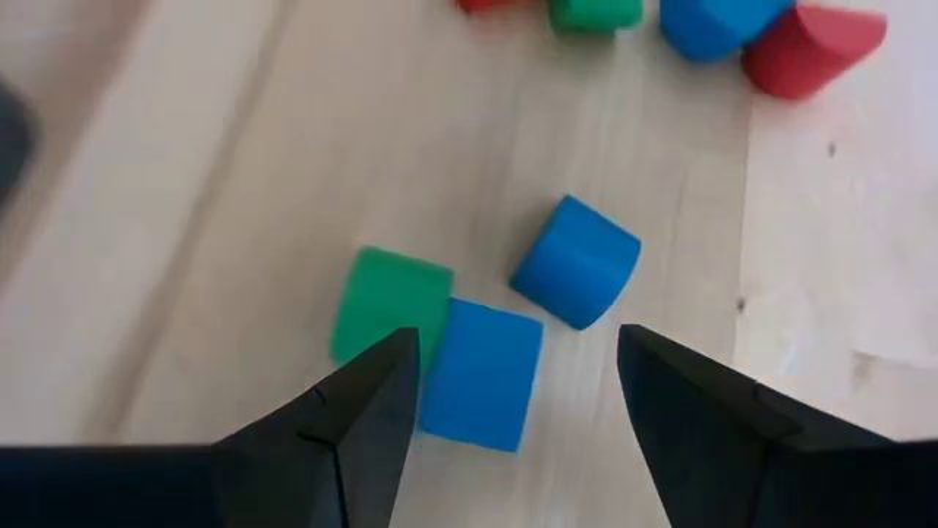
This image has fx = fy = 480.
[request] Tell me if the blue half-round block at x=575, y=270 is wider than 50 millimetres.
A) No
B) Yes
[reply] A)
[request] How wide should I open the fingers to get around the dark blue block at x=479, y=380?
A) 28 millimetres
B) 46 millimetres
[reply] A)
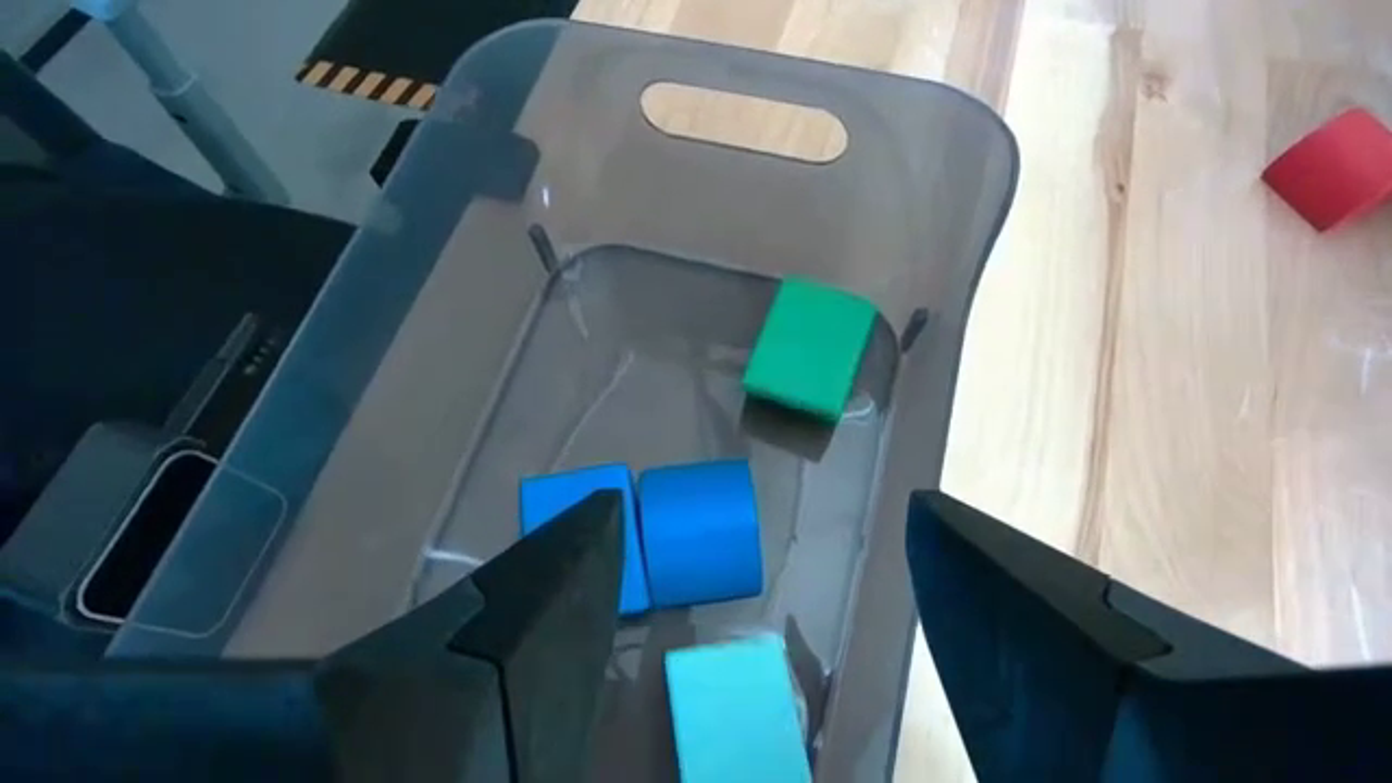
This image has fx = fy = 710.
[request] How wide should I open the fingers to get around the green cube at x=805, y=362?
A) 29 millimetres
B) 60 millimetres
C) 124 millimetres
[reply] A)
